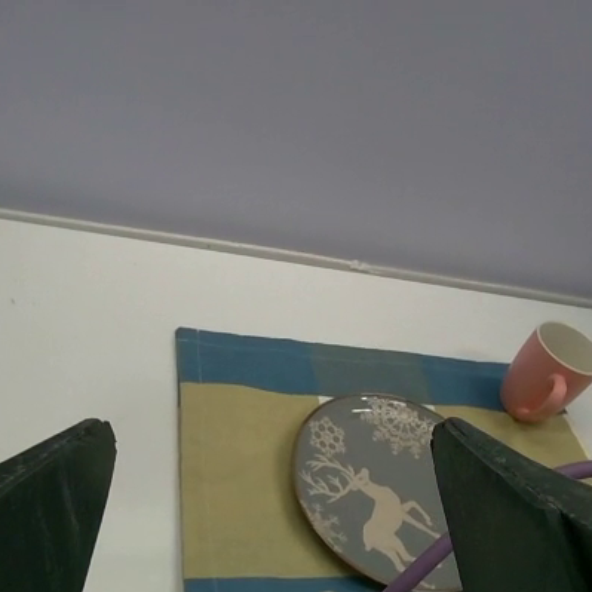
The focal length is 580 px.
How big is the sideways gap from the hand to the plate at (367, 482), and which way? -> right: 7.1 cm
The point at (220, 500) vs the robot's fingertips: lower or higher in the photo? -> lower
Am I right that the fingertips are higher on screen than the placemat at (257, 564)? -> yes
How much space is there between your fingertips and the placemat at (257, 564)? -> 33.1 cm
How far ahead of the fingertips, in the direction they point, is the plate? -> 16.9 cm
